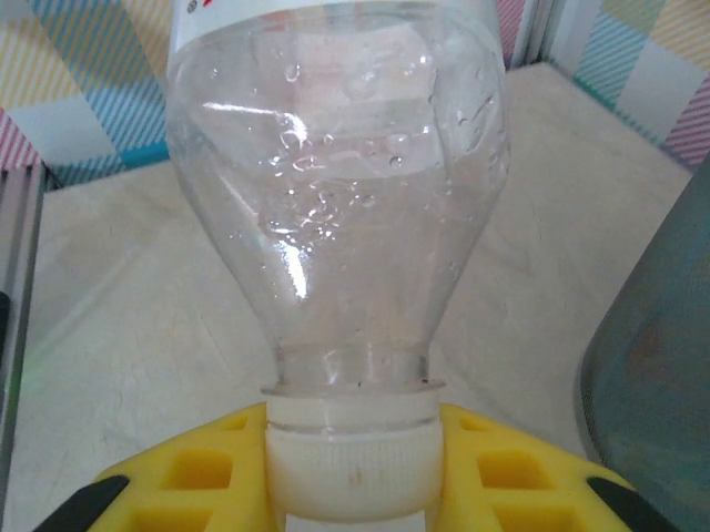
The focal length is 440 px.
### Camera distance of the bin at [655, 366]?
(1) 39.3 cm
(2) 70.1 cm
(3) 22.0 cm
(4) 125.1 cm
(3)

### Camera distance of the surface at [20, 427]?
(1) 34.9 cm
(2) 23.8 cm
(1)

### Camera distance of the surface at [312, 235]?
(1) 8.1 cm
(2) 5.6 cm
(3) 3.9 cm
(1)

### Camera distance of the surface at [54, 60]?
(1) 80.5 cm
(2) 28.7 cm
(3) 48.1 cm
(3)

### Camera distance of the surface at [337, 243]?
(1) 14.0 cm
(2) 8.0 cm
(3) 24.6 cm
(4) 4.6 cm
(2)

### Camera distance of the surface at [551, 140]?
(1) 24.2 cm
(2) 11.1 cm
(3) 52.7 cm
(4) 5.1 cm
(3)

